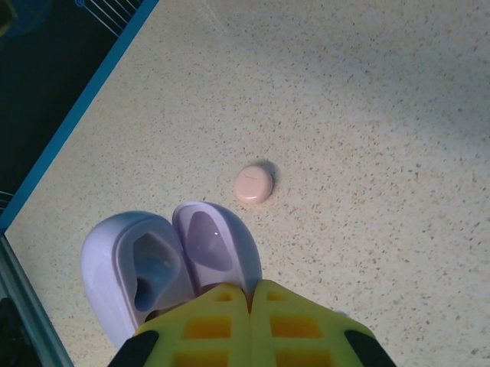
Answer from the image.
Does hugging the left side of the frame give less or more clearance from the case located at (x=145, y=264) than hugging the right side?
Less.
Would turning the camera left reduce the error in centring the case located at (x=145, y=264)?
Yes.
